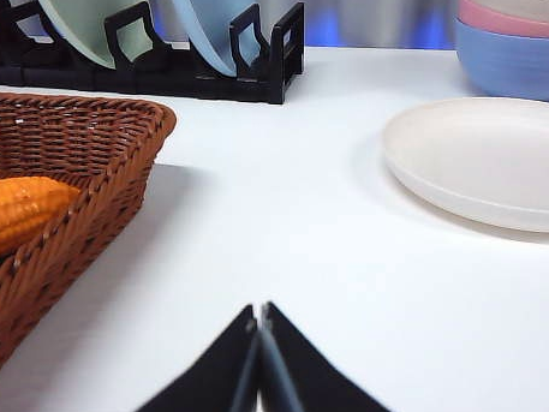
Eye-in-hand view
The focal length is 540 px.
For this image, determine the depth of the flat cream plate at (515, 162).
0.435 m.
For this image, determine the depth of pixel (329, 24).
0.771 m.
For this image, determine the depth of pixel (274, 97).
0.577 m.
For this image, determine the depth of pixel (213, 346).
0.103 m.
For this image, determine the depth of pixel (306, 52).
0.759 m.
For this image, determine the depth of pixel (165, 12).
0.785 m.
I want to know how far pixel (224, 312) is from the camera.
0.298 m.
